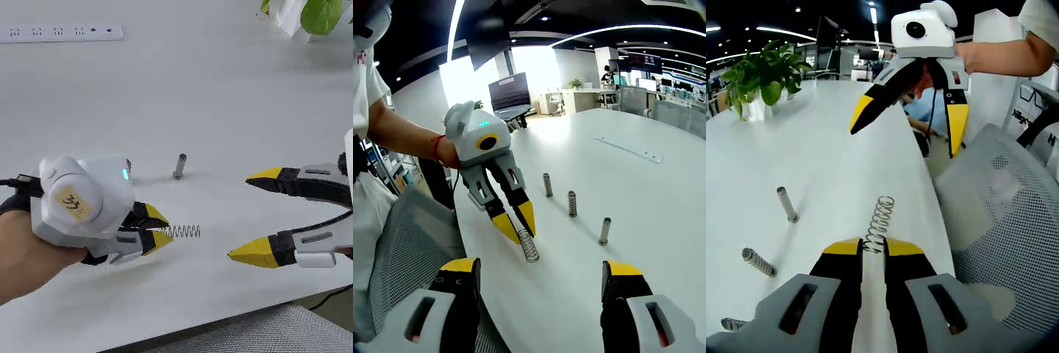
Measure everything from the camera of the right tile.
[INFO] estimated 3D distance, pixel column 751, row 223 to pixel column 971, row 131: 277.9 cm
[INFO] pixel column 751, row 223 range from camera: 15.7 cm
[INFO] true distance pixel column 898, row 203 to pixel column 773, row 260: 19.7 cm
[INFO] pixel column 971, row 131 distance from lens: 222.0 cm
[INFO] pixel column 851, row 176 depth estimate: 27.5 cm
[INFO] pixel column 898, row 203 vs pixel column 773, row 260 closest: pixel column 773, row 260
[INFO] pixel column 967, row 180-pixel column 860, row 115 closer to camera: pixel column 860, row 115
